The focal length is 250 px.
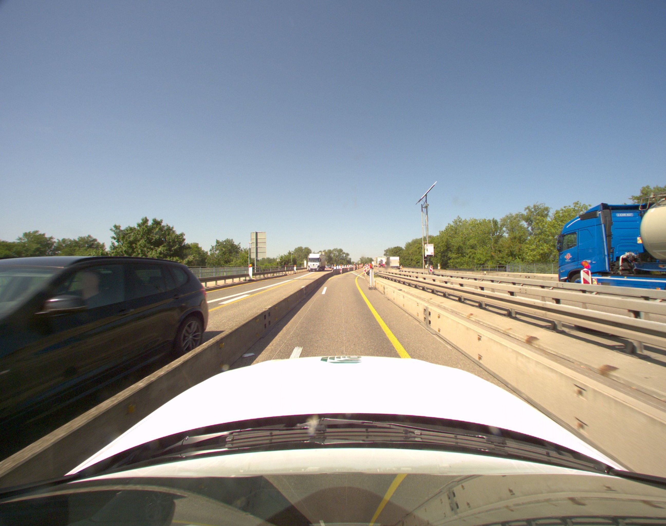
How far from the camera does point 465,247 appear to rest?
56.6 m

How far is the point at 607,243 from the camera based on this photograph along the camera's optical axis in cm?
1021

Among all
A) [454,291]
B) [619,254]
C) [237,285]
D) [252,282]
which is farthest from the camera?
[252,282]

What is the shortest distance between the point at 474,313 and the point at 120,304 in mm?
7496

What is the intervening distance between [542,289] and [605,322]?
470 centimetres

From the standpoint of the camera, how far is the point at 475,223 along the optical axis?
2119 inches

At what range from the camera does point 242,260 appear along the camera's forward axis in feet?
131

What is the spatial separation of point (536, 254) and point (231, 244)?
4851 cm

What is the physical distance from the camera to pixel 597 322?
4.00 meters

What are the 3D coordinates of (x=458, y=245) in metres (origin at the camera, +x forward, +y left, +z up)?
(54.60, -26.43, 3.51)

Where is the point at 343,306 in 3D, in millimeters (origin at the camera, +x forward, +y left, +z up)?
(8786, -214, -1577)

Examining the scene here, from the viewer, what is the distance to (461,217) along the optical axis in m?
57.0

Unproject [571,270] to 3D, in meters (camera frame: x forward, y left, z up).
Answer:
(11.88, -11.17, -0.42)

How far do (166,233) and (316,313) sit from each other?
2632 cm

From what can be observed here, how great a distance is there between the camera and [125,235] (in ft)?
80.9

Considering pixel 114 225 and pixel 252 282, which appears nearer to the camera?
pixel 252 282

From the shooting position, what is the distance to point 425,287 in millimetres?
14319

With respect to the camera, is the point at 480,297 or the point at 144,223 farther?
the point at 144,223

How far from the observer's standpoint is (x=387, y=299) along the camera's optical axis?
10.5 m

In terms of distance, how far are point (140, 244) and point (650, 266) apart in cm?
3393

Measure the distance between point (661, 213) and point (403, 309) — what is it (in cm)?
933

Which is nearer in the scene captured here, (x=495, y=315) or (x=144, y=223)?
(x=495, y=315)

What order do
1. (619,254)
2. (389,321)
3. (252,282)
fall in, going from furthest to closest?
1. (252,282)
2. (619,254)
3. (389,321)
